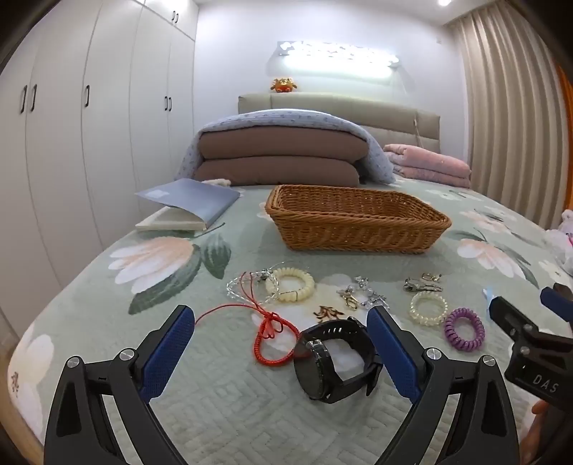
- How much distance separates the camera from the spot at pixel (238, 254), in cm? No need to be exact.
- The depth is 31 cm.
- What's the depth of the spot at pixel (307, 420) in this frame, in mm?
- Maybe 111 mm.
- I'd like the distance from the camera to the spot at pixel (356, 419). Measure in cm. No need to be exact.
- 11 cm, roughly.
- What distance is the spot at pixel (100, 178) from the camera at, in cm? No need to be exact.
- Looks like 84 cm.
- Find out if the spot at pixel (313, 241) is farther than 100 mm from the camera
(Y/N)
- Y
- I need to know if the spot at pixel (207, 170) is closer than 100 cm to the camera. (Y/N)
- Y
